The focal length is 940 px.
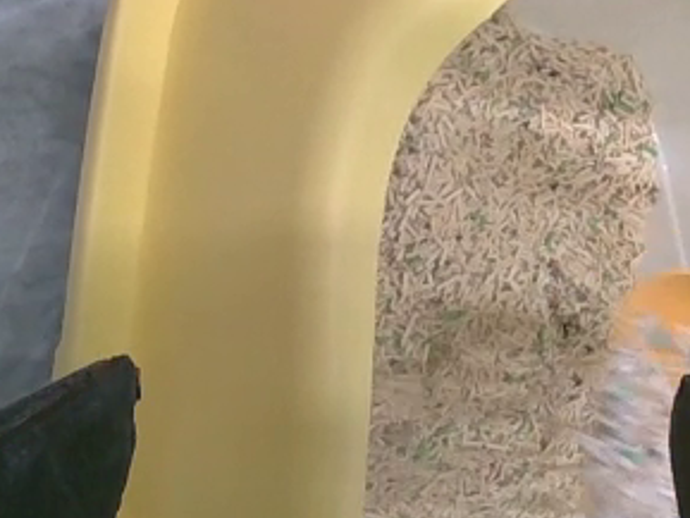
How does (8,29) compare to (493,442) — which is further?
(493,442)

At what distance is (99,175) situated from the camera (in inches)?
8.03

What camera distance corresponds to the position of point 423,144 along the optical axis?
0.313 meters

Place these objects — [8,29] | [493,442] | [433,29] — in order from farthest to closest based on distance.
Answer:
1. [493,442]
2. [8,29]
3. [433,29]

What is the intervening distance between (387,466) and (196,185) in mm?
163

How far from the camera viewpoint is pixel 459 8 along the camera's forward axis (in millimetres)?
166

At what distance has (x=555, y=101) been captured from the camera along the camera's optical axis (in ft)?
1.218

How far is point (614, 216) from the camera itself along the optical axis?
390 millimetres

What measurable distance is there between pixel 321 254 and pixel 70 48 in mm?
146

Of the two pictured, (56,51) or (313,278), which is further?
(56,51)

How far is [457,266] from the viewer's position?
0.337 meters

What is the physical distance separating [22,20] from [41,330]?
0.088 m

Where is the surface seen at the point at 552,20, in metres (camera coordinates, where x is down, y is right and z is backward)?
(-0.091, 0.079, -0.351)

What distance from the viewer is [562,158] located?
381 mm

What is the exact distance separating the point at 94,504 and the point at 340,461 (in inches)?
1.90

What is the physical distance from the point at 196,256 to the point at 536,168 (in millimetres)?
204

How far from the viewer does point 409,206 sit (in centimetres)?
31.5

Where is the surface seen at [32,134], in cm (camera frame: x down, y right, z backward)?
(-3.5, -8.8, -27.7)

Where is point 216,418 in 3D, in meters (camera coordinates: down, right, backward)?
(0.033, -0.026, -0.193)

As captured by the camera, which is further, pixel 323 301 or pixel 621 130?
pixel 621 130

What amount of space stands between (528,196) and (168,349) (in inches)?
7.82

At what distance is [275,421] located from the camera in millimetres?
178

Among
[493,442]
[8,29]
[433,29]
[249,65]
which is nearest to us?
[433,29]
